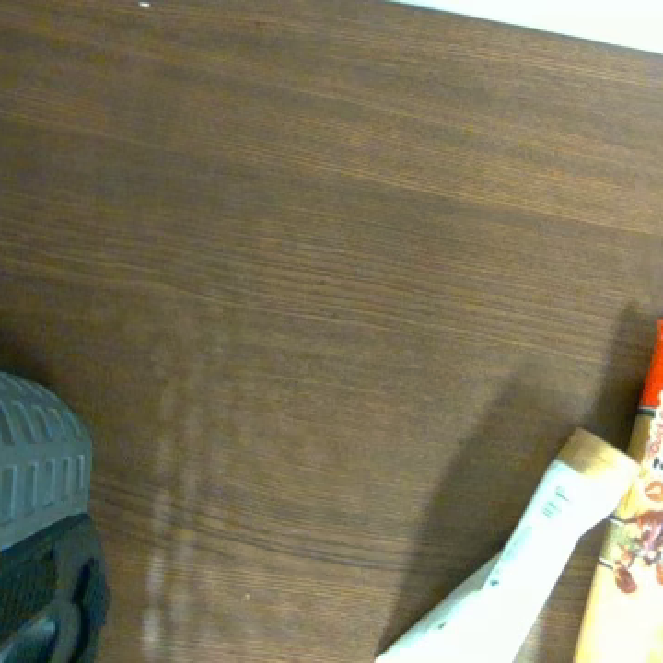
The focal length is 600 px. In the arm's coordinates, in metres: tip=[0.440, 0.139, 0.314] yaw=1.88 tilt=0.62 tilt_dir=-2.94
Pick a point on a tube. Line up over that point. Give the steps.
Tube: pixel (476, 627)
Going straight down, the gripper lands at: (363, 453)
Gap right in the picture: about 0.073 m
Gap up in the picture: about -0.106 m
Picture right, in the arm's axes = (cos(yaw), sin(yaw)) = (cos(1.88), sin(1.88)) = (-0.304, 0.953)
Picture up, in the arm's axes = (-sin(yaw), cos(yaw)) = (-0.953, -0.304)
Move = gap right * picture right + gap up * picture up = 0.073 * (-0.304, 0.953) + (-0.106) * (-0.953, -0.304) = (0.079, 0.102) m
Target = tip + move = (0.440, 0.139) + (0.079, 0.102) = (0.519, 0.241) m
Distance to move = sqrt(0.079^2 + 0.102^2) = 0.129 m
Lined up before the move (within 0.02 m)? 0.129 >= 0.02, so no
